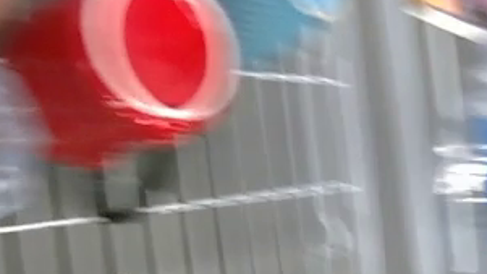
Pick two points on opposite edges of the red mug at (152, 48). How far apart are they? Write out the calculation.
Physical span ≈ 9.8 cm
Endpoints: (34, 99), (226, 17)
Apparent span = √((226 − 34)² + (99 − 17)²) = 209 px
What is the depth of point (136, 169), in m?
0.415
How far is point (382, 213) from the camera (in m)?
0.623
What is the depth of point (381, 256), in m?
0.613
